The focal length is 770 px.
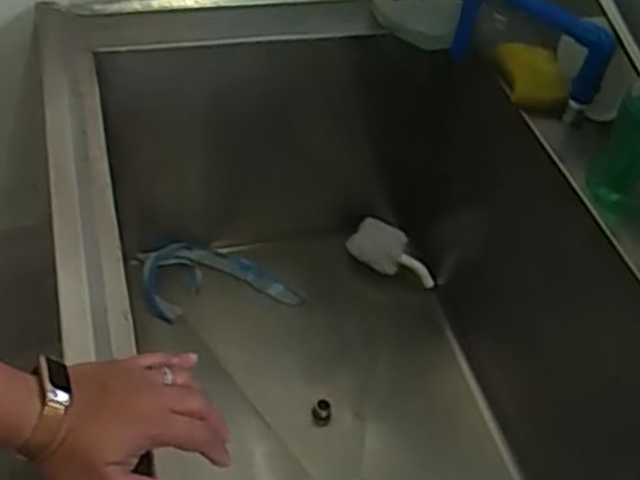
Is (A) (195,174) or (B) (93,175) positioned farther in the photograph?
(A) (195,174)

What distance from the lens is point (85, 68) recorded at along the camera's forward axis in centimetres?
84.3

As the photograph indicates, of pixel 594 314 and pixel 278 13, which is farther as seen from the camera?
pixel 594 314

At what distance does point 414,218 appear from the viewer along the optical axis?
116.0cm

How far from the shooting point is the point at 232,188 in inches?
42.07

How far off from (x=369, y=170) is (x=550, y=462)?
49.2 centimetres

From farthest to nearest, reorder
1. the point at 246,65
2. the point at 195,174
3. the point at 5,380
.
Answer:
the point at 195,174, the point at 246,65, the point at 5,380

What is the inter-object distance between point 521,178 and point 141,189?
0.53m

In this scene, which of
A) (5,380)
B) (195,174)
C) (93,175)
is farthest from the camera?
(195,174)

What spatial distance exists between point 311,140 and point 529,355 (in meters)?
0.45

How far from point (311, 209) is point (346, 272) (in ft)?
0.37

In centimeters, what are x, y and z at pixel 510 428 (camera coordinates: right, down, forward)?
(27.7, 27.4, 115.5)

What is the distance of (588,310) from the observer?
1105 millimetres

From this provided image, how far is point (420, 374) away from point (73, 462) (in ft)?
2.45

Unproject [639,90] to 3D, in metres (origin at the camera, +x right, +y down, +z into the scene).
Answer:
(0.296, -0.140, 0.715)

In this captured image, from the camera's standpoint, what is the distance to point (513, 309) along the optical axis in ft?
3.76

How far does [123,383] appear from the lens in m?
0.55

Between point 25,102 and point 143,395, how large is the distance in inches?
24.33

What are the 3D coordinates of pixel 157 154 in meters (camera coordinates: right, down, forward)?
(-0.213, -0.114, 0.992)

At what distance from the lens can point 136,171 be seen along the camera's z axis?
1.00 meters

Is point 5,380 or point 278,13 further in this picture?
point 278,13

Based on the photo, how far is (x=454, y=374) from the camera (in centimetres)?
117.1

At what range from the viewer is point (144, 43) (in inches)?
33.79
